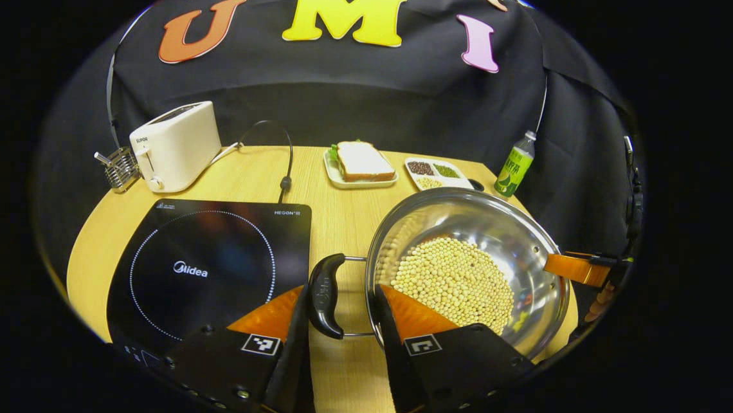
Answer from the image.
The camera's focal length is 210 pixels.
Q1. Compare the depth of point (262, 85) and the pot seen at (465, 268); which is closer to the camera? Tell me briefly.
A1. That would be the pot seen at (465, 268).

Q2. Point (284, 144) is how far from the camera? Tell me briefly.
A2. Roughly 0.54 meters from the viewpoint.

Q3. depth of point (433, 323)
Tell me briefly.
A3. Its depth is about 0.09 meters.

